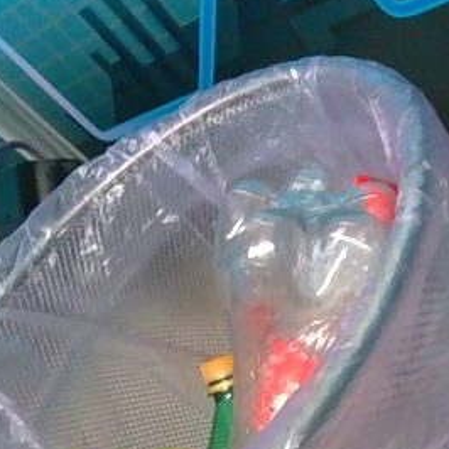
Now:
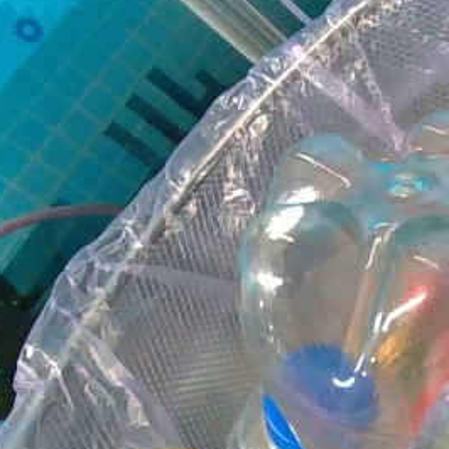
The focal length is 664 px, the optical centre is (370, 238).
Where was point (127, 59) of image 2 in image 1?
out of view
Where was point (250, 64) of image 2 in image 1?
[9, 148]
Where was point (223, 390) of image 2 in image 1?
[65, 404]
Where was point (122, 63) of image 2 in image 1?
out of view
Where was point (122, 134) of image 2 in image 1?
out of view
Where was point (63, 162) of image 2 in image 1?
out of view
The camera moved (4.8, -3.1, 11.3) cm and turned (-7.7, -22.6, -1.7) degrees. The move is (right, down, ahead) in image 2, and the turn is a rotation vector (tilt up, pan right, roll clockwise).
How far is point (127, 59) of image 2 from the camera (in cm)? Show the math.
Match in image 1: out of view, so can't triangulate
Depth by eye ~ 77.1 cm
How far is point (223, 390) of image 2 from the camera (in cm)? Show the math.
Match in image 1: (65, 404)
Lens distortion: small
Without the rotation = (65, 404) rotated by (7.7, 22.6, 1.7) degrees = (347, 296)
Disparity in x = 347 - 223 = 124 px
Pixels from centre = 347 - 370 = -23 px
Depth = (focal length * move right - pixels from centre * move ahead) / disparity = (664 * 4.8 - (-23) * 11.3) / 124 = (3187.2 - (-259.9)) / 124 = 3447.1 / 124 = 27.8 cm
